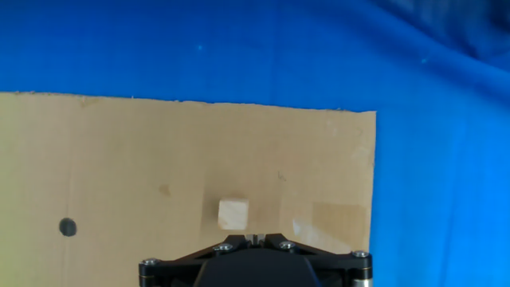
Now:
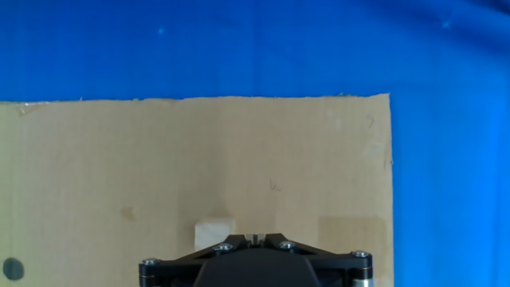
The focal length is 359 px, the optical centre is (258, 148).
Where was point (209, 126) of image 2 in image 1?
[234, 126]
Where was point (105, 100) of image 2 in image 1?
[152, 99]
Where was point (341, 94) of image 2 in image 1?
[338, 108]
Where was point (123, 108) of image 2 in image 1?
[166, 107]
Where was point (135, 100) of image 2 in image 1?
[176, 101]
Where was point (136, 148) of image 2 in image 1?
[174, 139]
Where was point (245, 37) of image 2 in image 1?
[267, 58]
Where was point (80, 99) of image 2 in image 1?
[132, 97]
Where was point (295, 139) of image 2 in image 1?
[300, 141]
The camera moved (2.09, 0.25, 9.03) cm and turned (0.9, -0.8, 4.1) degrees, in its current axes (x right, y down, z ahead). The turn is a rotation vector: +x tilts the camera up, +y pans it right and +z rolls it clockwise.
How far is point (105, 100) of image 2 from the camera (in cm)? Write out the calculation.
Same point in image 1: (152, 99)
Lens distortion: small
Corrected for the turn = (152, 99) rotated by (-0.9, 0.8, -4.1) degrees = (155, 112)
Disparity in x = 155 − 105 = 50 px
Pixels from centre = 155 − 258 = -103 px
Depth = (focal length × move right − pixels from centre × move ahead) / disparity = (359 × 2.09 − (-103) × 9.03) / 50 = (750.31 − (-930.09)) / 50 = 1680.4 / 50 = 33.6 cm
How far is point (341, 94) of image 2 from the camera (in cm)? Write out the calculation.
Same point in image 1: (338, 108)
Lens distortion: small
Corrected for the turn = (338, 108) rotated by (-0.9, 0.8, -4.1) degrees = (340, 108)
Disparity in y = 108 − 94 = 14 px
Pixels from centre = 108 − 148 = -40 px
Depth = (focal length × move down − pixels from centre × move ahead) / disparity = (359 × 0.25 − (-40) × 9.03) / 14 = (89.75 − (-361.2)) / 14 = 450.95 / 14 = 32.2 cm
